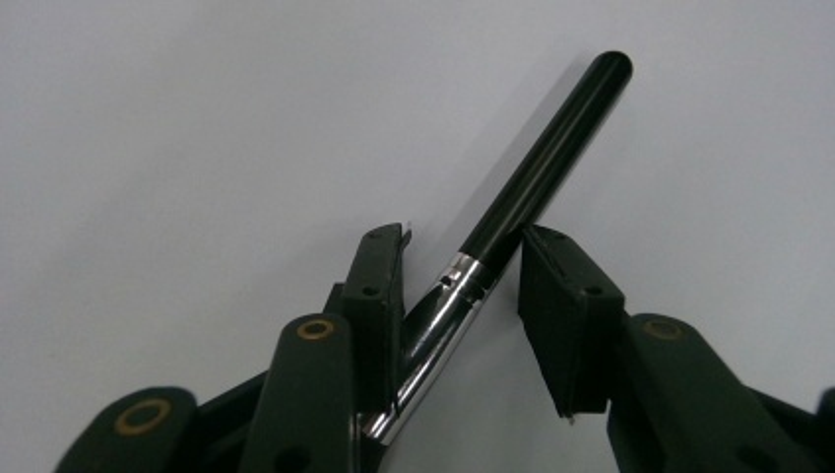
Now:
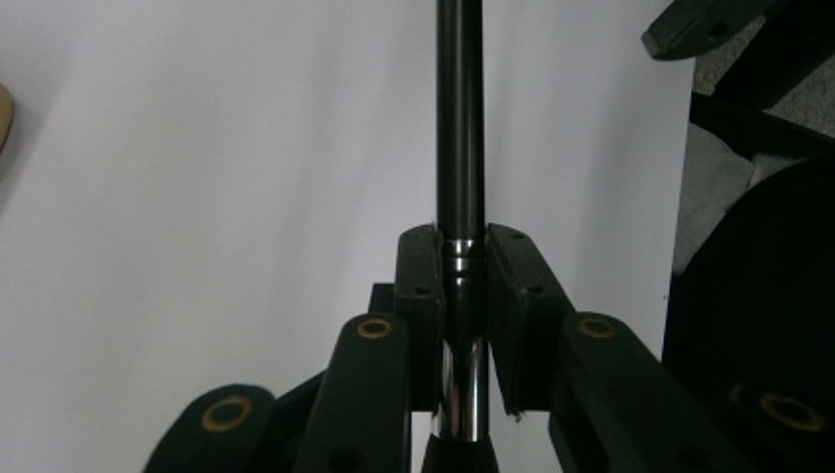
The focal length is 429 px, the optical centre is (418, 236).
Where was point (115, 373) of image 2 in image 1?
[393, 88]
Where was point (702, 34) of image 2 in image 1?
moved
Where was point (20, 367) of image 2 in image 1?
[272, 27]
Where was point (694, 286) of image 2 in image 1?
out of view
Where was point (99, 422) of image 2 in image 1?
[350, 142]
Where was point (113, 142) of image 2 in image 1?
out of view
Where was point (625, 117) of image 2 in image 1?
out of view
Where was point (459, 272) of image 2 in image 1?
moved
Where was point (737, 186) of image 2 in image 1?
out of view
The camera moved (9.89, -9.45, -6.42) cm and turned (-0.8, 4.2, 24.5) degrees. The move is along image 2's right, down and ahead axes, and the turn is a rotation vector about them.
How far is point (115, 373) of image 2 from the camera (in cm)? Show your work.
In image 1: (393, 88)
Lens distortion: small
Without the rotation = (393, 88) rotated by (0.8, -4.2, -24.5) degrees = (300, 110)
Shift in y = 110 - 373 = -263 px
Pixels from centre = 110 - 236 = -126 px
Depth = (focal length · move down - pixels from centre · move ahead) / shift = (429 · (-9.45) - (-126) · (-6.42)) / (-263) = (-4054.05 - 808.92) / (-263) = -4862.97 / (-263) = 18.5 cm
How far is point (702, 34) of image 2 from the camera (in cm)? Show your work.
In image 1: it moved, so can't triangulate
Depth by eye ≈ 9.9 cm
